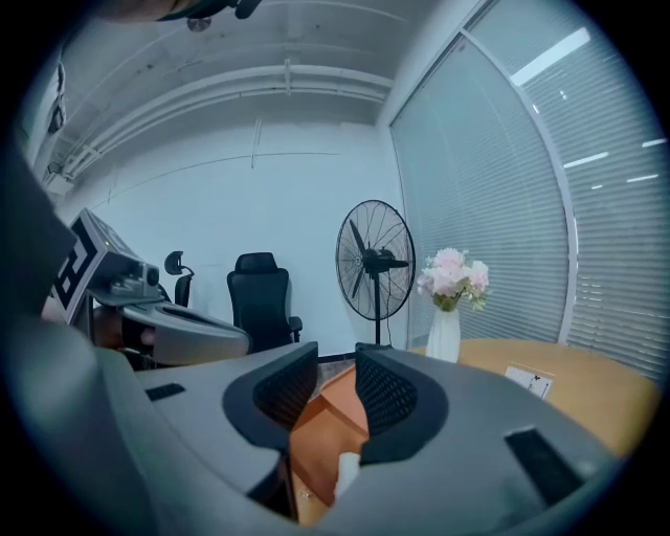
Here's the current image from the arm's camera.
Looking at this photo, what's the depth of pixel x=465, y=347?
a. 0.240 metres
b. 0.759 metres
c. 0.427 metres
c. 0.427 metres

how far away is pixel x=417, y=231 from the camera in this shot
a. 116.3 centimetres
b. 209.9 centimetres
a. 116.3 centimetres

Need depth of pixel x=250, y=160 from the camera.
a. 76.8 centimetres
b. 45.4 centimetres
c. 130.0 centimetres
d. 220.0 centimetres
c. 130.0 centimetres

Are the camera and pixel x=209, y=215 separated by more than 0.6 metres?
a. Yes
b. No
a. Yes

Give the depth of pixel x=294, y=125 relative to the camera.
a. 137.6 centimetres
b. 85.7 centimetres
a. 137.6 centimetres

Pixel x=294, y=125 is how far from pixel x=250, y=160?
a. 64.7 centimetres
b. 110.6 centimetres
a. 64.7 centimetres

